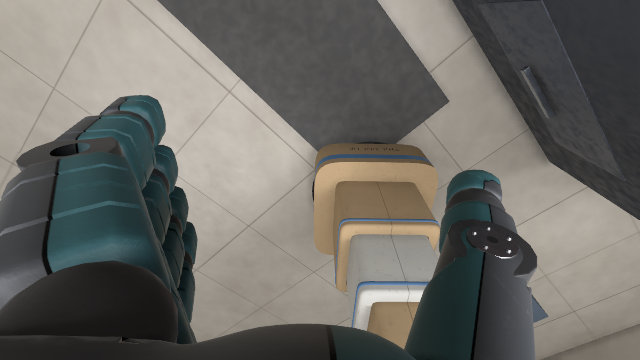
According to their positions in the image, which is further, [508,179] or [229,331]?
[229,331]

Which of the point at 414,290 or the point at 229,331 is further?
the point at 229,331

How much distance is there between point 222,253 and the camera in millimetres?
1605

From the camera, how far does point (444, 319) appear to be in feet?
0.27

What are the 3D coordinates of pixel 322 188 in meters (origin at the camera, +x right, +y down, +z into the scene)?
(0.010, 0.035, 1.138)

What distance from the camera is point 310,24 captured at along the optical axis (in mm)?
1003

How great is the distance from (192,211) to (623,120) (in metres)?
1.61

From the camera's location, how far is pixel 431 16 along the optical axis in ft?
3.28

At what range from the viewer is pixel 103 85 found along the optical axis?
1121mm

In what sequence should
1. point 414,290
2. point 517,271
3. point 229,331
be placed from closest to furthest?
point 517,271
point 414,290
point 229,331

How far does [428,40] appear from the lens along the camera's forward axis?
1038 mm

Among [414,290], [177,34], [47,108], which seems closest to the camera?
[414,290]

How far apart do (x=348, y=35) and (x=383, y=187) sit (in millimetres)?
579

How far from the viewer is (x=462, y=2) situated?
90.6cm

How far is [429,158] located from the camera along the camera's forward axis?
4.236 feet

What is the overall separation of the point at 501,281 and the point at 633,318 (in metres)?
2.94

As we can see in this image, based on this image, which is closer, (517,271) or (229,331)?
(517,271)

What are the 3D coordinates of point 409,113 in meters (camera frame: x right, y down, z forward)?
(0.376, -0.279, 1.171)

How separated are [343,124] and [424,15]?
0.49 m

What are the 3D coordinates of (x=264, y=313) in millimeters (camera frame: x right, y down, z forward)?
(-377, 908, 1897)

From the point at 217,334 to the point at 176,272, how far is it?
2280 millimetres

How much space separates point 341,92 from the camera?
1.13 metres

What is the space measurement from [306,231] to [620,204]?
1256 mm
